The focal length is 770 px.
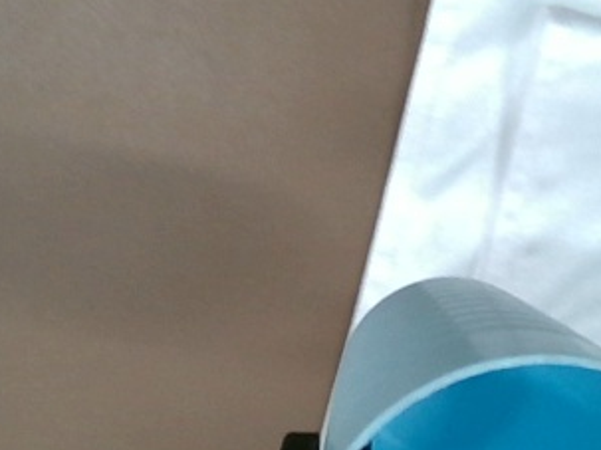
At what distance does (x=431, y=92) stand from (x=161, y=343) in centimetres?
15.4

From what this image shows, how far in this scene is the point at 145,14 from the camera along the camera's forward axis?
12.14 inches

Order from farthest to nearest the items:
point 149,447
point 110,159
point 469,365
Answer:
point 149,447, point 110,159, point 469,365

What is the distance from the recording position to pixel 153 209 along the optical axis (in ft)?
1.057

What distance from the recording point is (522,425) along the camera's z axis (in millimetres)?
211

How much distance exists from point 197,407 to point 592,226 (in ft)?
0.603

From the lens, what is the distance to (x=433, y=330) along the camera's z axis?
0.168 m

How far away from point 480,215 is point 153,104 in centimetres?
14.0

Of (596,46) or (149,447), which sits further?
(149,447)

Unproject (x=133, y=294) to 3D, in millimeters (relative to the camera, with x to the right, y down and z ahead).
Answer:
(-69, 29, 329)

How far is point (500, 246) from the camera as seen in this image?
0.314 m

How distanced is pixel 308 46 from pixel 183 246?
3.81 inches

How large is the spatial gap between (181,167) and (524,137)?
0.140 m

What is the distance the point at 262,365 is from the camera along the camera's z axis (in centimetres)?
33.2

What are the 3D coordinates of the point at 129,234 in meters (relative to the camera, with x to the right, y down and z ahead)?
(-0.069, 0.004, 0.325)

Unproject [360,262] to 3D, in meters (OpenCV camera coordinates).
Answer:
(0.025, 0.016, 0.321)

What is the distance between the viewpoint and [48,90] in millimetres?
316

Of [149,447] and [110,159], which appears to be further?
[149,447]

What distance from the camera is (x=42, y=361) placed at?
33.7cm

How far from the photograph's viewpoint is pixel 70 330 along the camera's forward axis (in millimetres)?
334

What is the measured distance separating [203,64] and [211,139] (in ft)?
0.099

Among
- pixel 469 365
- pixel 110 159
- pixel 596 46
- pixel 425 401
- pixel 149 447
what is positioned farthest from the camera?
pixel 149 447

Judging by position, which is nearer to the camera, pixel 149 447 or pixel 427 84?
pixel 427 84
